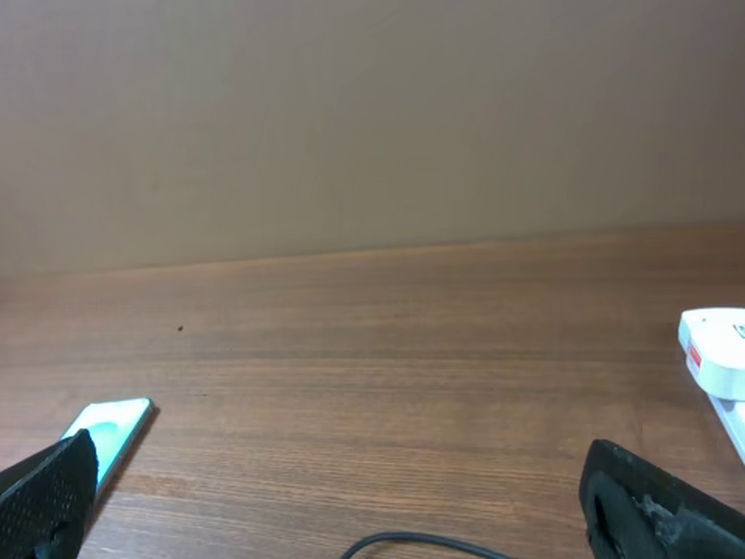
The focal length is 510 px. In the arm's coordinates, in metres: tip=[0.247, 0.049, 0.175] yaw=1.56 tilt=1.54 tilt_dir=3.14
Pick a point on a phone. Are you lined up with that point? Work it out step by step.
Phone: at (115, 420)
Going straight down, the gripper lands: below the picture
Gap right in the picture ≈ -0.226 m
Gap up in the picture ≈ 0.251 m
Picture right, in the arm's axes = (cos(yaw), sin(yaw)) = (cos(1.56), sin(1.56)) = (0.011, 1.000)
Picture up, in the arm's axes = (-sin(yaw), cos(yaw)) = (-1.000, 0.011)
Move = gap right × picture right + gap up × picture up = -0.226 × (0.011, 1.000) + 0.251 × (-1.000, 0.011) = (-0.253, -0.223) m
New position = tip + move = (0.247, 0.049) + (-0.253, -0.223) = (-0.006, -0.174) m
Length of the move = √((-0.253)² + (-0.223)²) = 0.337 m
Lined up (within 0.02 m)? 0.337 ≥ 0.02, so no
